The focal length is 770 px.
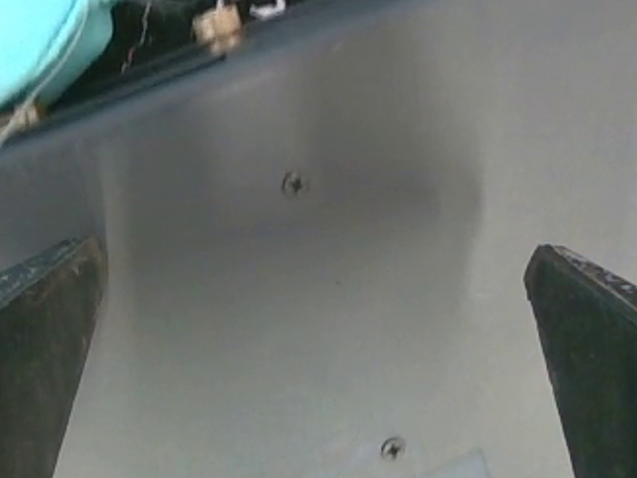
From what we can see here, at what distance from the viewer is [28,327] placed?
0.385 ft

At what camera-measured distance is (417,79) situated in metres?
0.158

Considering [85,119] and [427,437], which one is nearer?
[85,119]

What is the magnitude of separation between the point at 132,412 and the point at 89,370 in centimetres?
1.3

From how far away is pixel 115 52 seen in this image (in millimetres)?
185

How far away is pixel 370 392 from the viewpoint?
179 mm

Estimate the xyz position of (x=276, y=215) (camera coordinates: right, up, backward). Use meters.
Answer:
(-0.009, 0.005, -0.161)

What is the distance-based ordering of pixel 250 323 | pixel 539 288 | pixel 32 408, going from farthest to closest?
pixel 250 323, pixel 539 288, pixel 32 408

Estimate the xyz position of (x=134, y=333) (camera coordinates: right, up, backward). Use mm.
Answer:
(-38, -19, -162)

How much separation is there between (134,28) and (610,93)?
0.372 ft

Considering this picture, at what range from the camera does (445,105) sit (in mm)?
162

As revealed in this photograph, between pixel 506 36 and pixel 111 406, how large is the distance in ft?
0.376

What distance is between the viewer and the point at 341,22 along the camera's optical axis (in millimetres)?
153

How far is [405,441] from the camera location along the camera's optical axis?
0.608ft

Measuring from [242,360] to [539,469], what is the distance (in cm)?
8.3

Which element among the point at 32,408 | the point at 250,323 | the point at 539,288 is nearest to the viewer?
the point at 32,408

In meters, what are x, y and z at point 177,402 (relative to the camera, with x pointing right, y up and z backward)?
(-0.030, -0.035, -0.169)

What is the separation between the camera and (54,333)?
0.129 m

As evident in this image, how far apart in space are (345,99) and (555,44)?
0.159 ft

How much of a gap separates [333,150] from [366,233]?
0.79 inches

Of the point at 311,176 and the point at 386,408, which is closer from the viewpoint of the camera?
the point at 311,176

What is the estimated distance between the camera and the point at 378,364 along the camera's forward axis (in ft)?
0.582

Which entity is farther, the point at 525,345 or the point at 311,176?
the point at 525,345
